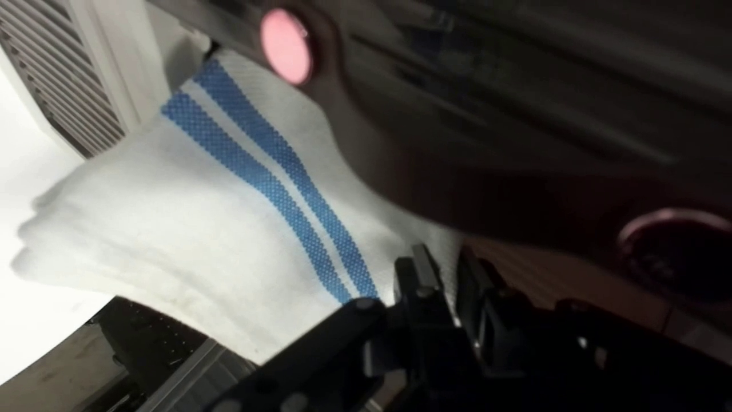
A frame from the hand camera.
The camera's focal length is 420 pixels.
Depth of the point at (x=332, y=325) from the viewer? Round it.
10 cm
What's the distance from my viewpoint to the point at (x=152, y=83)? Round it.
16 cm
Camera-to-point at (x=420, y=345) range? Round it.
9 cm
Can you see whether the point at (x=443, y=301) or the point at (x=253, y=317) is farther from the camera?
the point at (x=253, y=317)
